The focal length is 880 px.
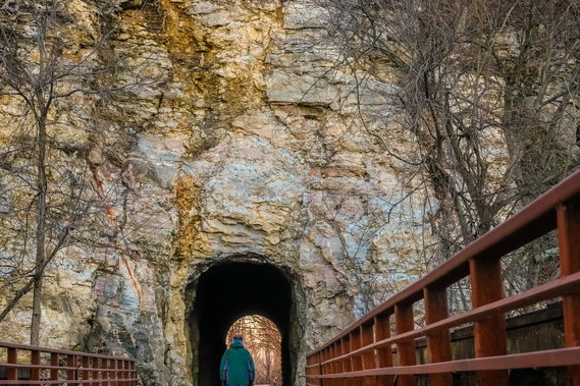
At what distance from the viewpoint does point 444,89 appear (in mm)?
11625

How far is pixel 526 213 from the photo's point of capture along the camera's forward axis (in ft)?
8.53

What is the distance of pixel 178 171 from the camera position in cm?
2280

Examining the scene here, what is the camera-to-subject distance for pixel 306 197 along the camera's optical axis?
2318cm

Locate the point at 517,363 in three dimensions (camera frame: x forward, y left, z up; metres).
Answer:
(2.55, -0.63, -0.48)

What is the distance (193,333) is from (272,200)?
515 cm

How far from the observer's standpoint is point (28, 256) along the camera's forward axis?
19975 millimetres

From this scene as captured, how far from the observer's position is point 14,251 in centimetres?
1894

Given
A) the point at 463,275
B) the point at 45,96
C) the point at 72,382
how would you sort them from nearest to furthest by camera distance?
the point at 463,275 → the point at 72,382 → the point at 45,96

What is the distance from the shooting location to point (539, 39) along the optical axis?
12.5 m

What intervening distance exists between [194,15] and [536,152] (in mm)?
13274

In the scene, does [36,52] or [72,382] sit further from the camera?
[36,52]

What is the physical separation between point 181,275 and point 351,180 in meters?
5.09

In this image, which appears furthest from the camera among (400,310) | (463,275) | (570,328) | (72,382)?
(72,382)

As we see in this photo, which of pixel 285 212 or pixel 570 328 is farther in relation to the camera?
pixel 285 212

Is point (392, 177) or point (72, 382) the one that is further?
point (392, 177)

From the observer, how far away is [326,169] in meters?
23.4

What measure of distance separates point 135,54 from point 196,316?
27.1 ft

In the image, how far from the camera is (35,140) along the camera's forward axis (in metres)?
19.6

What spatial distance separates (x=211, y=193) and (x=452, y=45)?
12.1 metres

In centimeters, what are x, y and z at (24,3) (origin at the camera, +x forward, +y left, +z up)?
(1922, 594, 426)

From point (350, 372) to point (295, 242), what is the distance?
15426 mm

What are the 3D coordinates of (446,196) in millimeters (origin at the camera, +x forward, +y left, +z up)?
(13832, -2399, -45)
